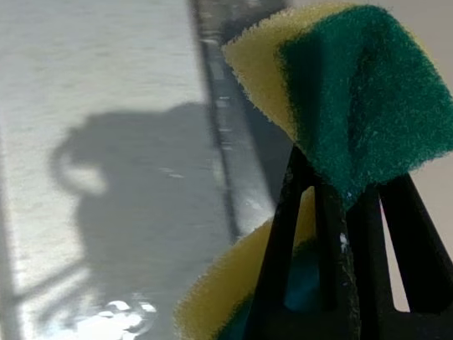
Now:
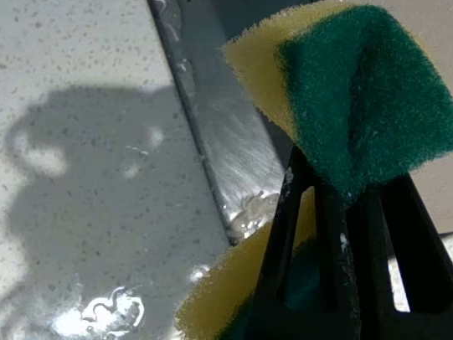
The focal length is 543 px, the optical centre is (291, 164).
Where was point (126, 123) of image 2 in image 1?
[164, 148]
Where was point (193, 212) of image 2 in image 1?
[211, 234]
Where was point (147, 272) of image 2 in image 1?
[164, 282]
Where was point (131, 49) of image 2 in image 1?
[177, 85]
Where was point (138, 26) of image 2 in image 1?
[188, 66]
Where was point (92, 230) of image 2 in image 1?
[121, 238]
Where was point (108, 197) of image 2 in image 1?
[139, 210]
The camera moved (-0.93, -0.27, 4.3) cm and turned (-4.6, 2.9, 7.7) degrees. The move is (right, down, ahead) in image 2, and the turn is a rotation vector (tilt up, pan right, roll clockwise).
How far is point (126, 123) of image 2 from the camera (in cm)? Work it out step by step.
Match in image 1: (164, 148)
Lens distortion: small
Corrected for the turn = (164, 148) rotated by (4.6, -2.9, -7.7) degrees = (130, 123)
Disparity in x = 130 − 126 = 4 px, too small to triangulate
Estimated depth ≈ 36.6 cm
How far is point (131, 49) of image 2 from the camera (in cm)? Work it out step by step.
Match in image 1: (177, 85)
Lens distortion: small
Corrected for the turn = (177, 85) rotated by (4.6, -2.9, -7.7) degrees = (133, 57)
Disparity in y = 57 − 49 = 8 px, too small to triangulate
Estimated depth ≈ 37.2 cm
